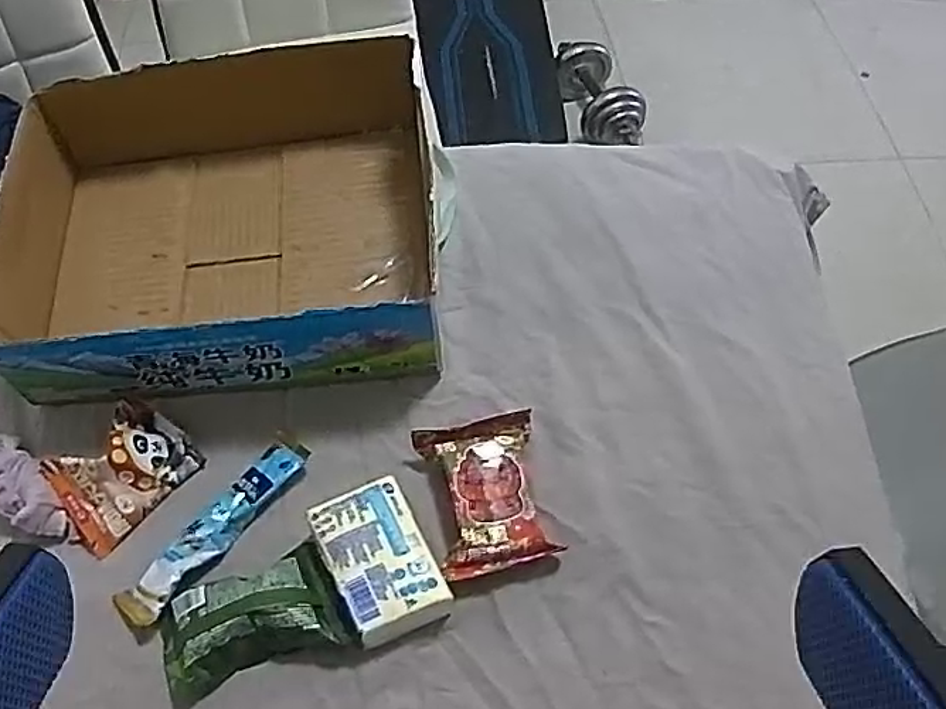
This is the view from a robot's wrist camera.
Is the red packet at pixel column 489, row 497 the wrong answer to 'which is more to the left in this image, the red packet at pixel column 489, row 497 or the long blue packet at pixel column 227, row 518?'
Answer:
Yes
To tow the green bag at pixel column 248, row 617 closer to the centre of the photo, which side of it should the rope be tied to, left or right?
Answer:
Right
